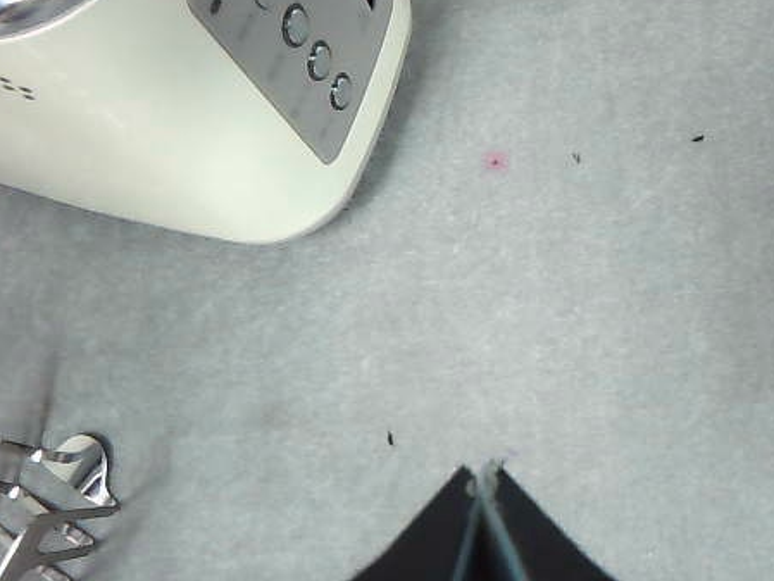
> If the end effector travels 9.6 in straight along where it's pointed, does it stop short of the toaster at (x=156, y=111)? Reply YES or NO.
NO
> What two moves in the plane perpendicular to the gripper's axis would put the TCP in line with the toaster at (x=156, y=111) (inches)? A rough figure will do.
4 in to the left, 2 in up
